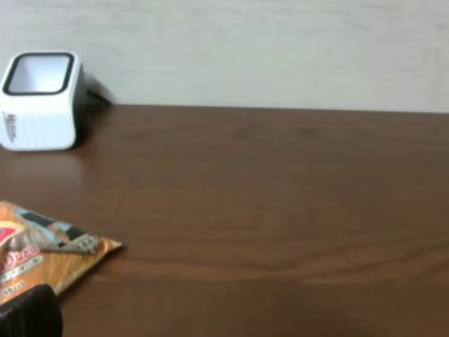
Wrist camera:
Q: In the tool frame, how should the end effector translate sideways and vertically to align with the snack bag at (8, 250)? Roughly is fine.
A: Left 0.18 metres and down 0.10 metres
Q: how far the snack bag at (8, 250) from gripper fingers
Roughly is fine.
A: About 0.26 metres
